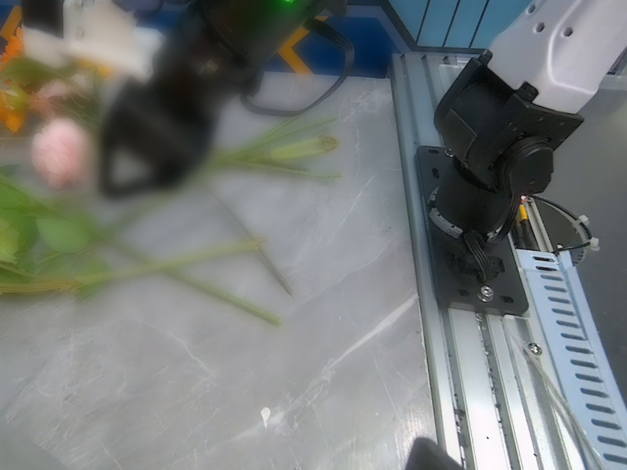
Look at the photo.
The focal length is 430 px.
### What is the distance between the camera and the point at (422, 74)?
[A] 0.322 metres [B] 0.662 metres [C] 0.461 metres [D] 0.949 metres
[B]

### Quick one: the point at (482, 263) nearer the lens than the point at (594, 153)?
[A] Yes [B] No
[A]

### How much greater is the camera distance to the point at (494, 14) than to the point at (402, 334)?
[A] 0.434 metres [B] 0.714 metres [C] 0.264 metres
[C]

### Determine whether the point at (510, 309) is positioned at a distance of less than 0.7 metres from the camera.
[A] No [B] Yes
[B]

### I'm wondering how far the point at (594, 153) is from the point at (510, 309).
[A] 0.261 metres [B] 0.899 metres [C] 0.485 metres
[A]

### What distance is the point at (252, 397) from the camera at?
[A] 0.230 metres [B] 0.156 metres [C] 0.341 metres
[C]

